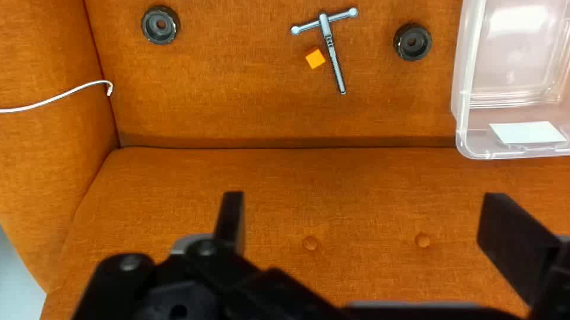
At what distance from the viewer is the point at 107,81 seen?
31.21 inches

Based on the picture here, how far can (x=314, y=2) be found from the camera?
2.368 ft

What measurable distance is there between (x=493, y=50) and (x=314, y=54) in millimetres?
302

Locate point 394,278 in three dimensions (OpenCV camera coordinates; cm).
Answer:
(15.1, 16.4, 59.8)

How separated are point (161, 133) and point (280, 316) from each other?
0.80 meters

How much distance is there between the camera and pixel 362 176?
0.76 m

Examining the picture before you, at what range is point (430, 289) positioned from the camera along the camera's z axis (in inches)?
23.00

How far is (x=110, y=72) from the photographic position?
0.79m

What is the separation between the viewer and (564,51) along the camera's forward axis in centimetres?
72.7

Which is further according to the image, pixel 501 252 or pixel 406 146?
pixel 406 146

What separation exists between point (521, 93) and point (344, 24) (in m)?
0.34

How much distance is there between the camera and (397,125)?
82.3cm

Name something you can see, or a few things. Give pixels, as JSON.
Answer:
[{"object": "clear plastic bin", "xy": [532, 145]}]

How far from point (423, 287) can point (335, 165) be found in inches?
10.81

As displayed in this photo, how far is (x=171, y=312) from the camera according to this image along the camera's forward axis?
11.4 centimetres

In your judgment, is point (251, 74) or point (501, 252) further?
point (251, 74)

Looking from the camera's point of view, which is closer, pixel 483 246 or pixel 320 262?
pixel 483 246

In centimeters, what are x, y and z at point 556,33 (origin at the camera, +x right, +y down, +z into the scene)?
(45.0, -21.0, 71.6)
